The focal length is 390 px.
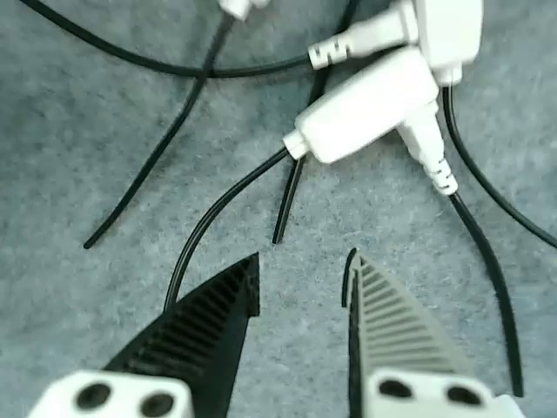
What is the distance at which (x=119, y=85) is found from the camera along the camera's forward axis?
0.167m

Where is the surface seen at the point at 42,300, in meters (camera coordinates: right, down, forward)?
(-0.121, 0.046, 0.202)

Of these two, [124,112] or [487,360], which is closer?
[124,112]

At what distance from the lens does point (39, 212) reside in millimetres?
187

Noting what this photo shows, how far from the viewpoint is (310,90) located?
165 mm

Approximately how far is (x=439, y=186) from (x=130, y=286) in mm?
152

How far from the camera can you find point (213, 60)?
0.151 meters

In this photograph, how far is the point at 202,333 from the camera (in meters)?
0.094

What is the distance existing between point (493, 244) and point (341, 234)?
0.069m

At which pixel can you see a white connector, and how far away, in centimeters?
(371, 110), 13.7 centimeters

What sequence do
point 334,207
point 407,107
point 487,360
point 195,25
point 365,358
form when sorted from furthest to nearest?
point 487,360 → point 334,207 → point 195,25 → point 407,107 → point 365,358

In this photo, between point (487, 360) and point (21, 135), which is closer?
point (21, 135)

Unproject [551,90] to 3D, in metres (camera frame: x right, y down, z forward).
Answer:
(0.110, -0.048, 0.159)

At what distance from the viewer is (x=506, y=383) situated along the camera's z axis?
20.5 cm

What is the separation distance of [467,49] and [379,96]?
3.3 cm

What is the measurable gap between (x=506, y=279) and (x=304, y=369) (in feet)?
0.357

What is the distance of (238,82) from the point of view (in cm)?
16.4

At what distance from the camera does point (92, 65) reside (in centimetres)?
16.5
